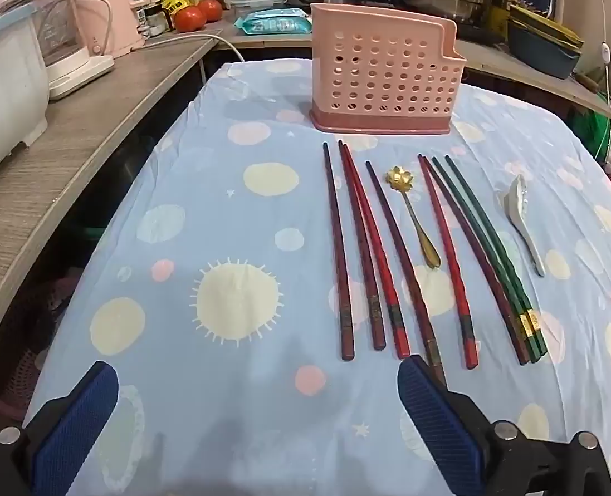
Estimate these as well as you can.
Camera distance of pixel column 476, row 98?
502 mm.

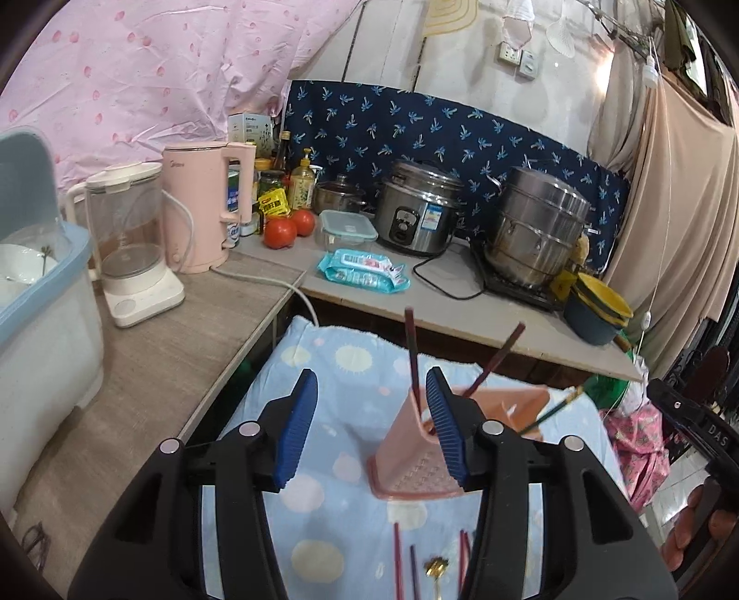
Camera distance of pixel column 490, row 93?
827 mm.

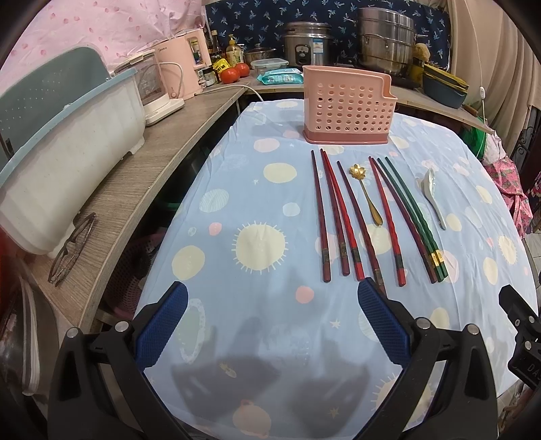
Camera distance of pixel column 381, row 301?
83 mm.

